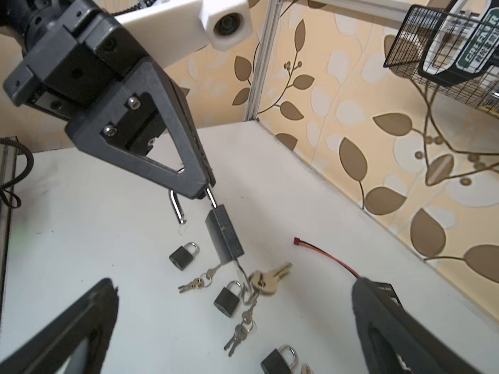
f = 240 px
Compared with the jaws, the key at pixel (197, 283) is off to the left.
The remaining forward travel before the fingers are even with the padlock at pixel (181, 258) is 236 millimeters.
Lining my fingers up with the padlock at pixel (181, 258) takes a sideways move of 92 millimeters left.
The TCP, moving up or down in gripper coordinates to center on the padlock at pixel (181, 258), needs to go 250 millimeters down.
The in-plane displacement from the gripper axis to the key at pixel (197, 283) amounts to 60 millimeters left and 264 millimeters down.
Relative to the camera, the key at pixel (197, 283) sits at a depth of 391 millimeters.
